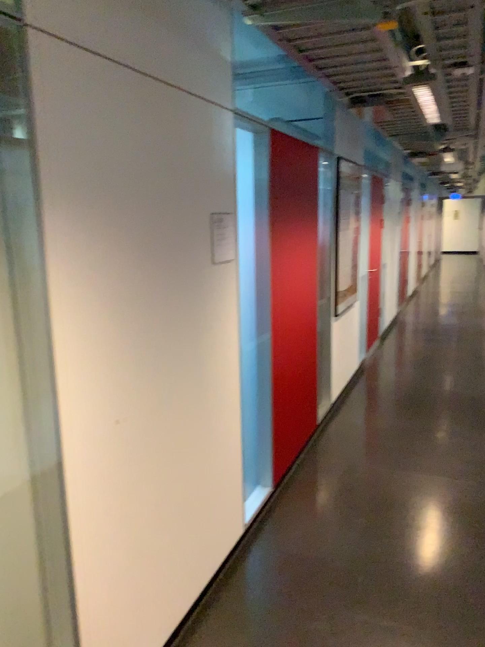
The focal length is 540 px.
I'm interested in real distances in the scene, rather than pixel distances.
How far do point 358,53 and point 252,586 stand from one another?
2351mm

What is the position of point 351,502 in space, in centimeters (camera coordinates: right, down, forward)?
(65, 110, 316)

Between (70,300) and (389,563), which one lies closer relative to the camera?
(70,300)

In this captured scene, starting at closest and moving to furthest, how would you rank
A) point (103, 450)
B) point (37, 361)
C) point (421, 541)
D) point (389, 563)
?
1. point (37, 361)
2. point (103, 450)
3. point (389, 563)
4. point (421, 541)

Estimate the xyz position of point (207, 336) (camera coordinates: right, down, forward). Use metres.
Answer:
(-0.14, 0.08, 2.26)

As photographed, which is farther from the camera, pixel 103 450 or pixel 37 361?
pixel 103 450

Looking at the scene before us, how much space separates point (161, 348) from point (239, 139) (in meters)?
1.16

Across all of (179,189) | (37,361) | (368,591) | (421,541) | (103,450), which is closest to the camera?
(37,361)

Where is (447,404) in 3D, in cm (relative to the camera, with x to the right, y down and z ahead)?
(180, 77, 469)

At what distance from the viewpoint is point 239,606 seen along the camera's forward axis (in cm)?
233

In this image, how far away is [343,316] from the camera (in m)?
4.74

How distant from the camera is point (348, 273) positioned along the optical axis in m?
4.82

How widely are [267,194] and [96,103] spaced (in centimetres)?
147

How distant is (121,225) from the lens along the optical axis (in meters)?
1.65

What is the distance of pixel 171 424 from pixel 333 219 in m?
2.63

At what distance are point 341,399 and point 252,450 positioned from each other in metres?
2.23

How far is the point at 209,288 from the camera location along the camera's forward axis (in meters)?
2.26

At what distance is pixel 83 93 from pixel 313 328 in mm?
2622

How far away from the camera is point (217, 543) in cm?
246

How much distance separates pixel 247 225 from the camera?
8.68ft

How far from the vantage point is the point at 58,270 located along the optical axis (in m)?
1.42

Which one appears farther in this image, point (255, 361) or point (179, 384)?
point (255, 361)

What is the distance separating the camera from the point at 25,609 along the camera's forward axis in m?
1.51
